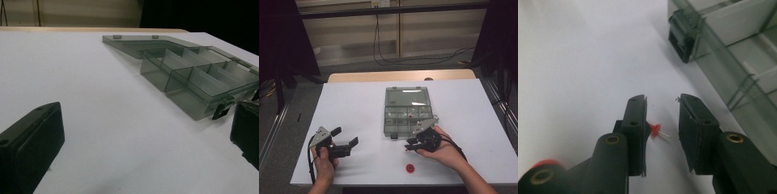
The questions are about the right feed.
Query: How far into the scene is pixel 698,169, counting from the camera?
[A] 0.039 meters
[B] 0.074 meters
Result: [B] 0.074 meters
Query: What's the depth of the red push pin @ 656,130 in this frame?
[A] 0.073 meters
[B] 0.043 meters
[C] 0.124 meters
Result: [C] 0.124 meters
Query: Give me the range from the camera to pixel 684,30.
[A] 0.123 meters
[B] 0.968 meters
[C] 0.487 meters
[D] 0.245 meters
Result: [A] 0.123 meters
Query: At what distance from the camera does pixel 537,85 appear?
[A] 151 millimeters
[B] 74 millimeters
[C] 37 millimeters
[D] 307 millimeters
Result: [A] 151 millimeters
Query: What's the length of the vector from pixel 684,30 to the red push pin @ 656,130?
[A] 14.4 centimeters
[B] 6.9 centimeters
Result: [B] 6.9 centimeters
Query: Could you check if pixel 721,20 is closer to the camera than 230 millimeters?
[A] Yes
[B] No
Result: [A] Yes
